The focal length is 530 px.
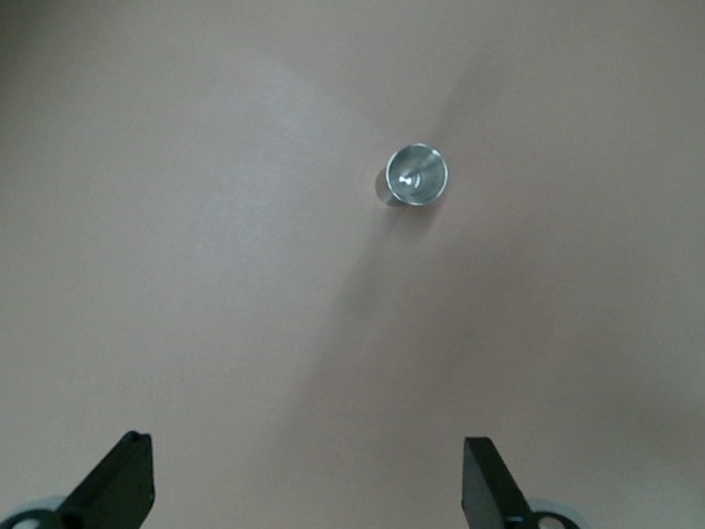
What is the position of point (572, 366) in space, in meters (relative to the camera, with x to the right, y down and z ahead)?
(0.222, 0.103, 0.539)

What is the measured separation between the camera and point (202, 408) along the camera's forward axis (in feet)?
1.68

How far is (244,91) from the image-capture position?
0.50 metres

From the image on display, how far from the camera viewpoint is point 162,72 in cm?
49.1

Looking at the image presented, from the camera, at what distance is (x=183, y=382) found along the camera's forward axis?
0.51 meters

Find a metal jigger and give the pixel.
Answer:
[414,173]

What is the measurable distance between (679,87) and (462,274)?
294 millimetres

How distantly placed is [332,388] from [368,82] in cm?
30.1

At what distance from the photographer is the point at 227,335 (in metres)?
0.51

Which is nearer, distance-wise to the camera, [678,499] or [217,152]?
[217,152]

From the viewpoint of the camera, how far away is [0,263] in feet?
1.60

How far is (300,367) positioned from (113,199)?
0.24 meters

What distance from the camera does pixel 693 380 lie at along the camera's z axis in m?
0.55

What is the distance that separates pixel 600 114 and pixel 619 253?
0.14 meters

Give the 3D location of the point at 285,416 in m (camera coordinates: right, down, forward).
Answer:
(-0.066, 0.149, 0.519)

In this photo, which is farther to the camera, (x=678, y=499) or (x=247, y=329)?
(x=678, y=499)

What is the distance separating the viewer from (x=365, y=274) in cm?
51.7
